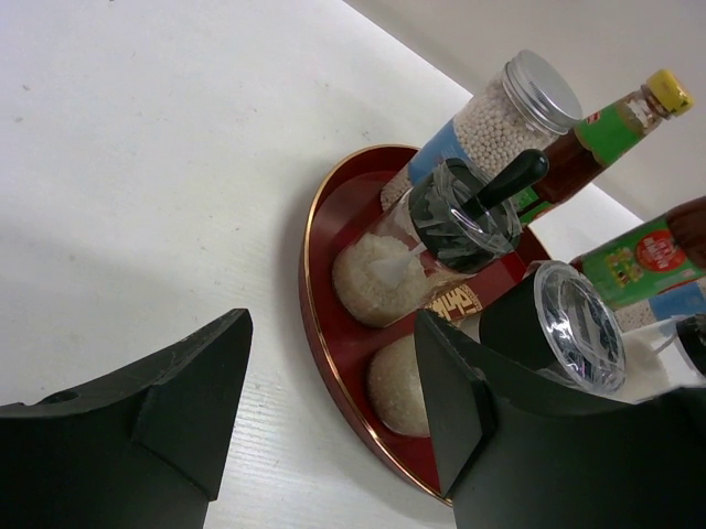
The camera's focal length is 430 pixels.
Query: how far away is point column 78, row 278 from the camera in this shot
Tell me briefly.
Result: The camera is 21.3 cm from point column 78, row 278.
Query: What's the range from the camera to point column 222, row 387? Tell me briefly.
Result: Looks like 11.9 cm.
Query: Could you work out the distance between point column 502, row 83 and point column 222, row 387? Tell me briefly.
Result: approx 24.4 cm
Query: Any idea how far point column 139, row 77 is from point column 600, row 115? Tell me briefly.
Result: 32.5 cm or so.
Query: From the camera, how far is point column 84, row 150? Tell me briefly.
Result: Around 24.5 cm.
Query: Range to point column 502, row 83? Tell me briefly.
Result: The depth is 26.3 cm.
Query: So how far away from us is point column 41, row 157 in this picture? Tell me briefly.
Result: Maybe 22.9 cm.
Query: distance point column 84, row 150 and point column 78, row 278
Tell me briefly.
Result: I'd say 8.1 cm.
